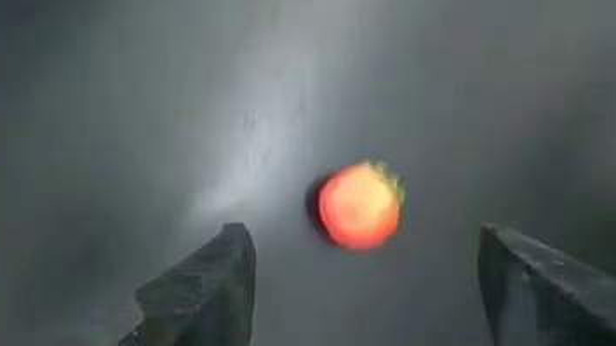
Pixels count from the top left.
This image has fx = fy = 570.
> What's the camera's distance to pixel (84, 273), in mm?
approx. 228 millimetres
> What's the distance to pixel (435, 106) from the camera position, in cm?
approx. 27.5 centimetres
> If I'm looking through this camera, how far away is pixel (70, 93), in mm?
approx. 228 millimetres
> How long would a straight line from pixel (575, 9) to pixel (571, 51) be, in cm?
approx. 2.4 centimetres
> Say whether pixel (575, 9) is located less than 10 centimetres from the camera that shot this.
no
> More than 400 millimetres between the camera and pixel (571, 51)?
no
